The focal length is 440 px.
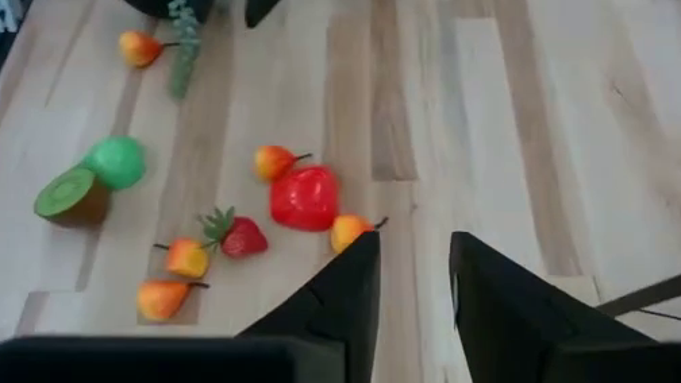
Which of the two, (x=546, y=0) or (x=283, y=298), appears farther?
(x=546, y=0)

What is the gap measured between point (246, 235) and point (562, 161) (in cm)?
27.2

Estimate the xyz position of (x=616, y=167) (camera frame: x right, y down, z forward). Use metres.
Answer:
(0.240, -0.020, 0.361)

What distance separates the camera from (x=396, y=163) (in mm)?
380

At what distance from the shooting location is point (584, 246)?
1.106 feet

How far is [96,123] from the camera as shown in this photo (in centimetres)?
41.9

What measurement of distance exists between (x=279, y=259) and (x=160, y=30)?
0.28 metres

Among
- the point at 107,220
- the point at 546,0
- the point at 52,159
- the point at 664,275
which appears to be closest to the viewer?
the point at 664,275

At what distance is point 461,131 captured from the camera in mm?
387

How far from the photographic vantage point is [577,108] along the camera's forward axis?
1.273 feet

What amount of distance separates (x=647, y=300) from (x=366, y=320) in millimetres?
233

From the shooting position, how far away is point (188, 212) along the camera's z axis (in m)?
0.38

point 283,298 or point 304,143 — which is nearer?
point 283,298

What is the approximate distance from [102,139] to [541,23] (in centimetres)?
44.2

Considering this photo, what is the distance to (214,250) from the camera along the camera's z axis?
1.180ft

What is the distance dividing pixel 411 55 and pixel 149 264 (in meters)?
0.30

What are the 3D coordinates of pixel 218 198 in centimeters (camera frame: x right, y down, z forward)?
(-10.2, 0.6, 37.9)

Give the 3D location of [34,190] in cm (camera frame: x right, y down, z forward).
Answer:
(-26.1, -0.1, 39.4)

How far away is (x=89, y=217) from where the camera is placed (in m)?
0.36

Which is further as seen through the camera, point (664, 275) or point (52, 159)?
point (52, 159)

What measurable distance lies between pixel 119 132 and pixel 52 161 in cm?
6.0

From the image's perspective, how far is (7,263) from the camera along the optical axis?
369 millimetres

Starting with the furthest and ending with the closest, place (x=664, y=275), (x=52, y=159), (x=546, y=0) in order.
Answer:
(x=546, y=0) → (x=52, y=159) → (x=664, y=275)
